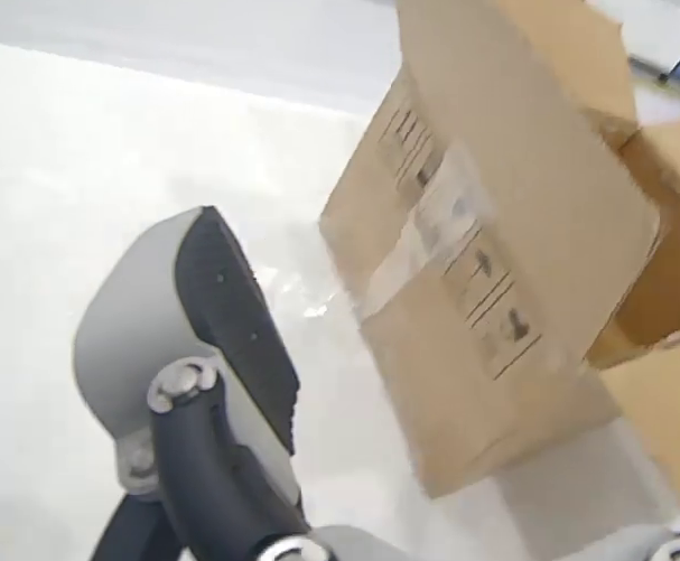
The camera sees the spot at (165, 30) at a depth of 1561 millimeters.
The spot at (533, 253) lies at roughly 229 millimeters from the camera.
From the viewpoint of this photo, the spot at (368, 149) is 395 millimeters away.
